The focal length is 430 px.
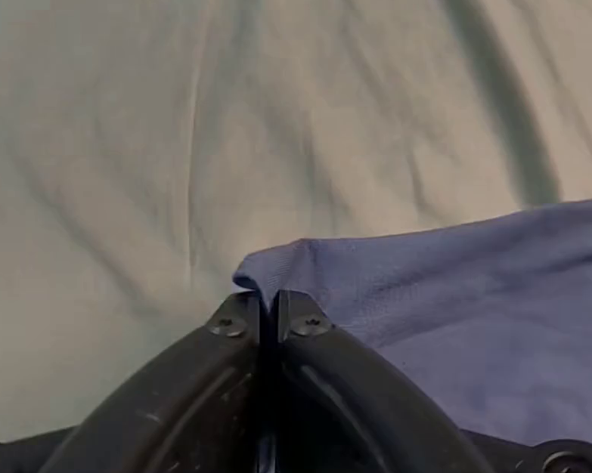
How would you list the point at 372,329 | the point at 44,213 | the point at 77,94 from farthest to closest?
the point at 77,94 → the point at 44,213 → the point at 372,329

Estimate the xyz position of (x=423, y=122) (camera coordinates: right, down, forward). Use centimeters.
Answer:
(7.1, -6.0, 22.6)

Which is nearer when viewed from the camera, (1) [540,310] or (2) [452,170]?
(1) [540,310]

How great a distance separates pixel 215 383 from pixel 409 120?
190mm

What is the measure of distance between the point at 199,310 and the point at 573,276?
0.572ft

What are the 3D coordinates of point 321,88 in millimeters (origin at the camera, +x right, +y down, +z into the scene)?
(16, -85, 240)

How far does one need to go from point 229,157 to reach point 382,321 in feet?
0.372

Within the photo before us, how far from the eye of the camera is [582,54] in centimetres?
24.3

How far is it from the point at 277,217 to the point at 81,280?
10.1cm

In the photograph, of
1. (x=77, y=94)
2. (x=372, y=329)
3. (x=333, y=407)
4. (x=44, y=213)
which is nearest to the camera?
(x=333, y=407)

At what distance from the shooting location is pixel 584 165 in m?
0.208

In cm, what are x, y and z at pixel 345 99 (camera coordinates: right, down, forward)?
(2.9, -7.7, 23.6)

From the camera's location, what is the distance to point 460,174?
0.694 ft

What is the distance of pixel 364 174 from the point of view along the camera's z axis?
8.44 inches

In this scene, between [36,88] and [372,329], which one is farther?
[36,88]

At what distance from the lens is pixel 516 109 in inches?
8.92

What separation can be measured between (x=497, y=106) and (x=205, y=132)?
0.171m

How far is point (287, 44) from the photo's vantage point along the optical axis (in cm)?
25.9

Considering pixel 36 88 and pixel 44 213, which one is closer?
pixel 44 213

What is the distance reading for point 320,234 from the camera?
0.202 m

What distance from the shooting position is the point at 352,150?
22.1cm

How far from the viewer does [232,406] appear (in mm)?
86

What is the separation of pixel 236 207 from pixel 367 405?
150 millimetres
